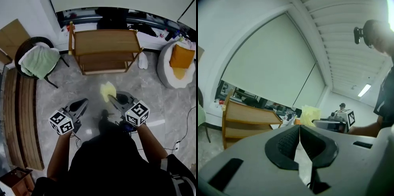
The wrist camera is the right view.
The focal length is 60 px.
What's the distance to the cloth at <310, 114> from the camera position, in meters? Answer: It's 0.19 m away.
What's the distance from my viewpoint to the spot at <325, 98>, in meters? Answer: It's 3.38 m away.
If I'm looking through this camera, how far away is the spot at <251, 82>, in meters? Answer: The camera is 0.87 m from the spot at <251, 82>.
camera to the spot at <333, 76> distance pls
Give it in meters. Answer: Approximately 2.58 m.
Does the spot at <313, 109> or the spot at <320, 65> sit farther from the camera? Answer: Looks like the spot at <320, 65>.
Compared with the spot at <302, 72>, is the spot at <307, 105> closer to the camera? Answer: no
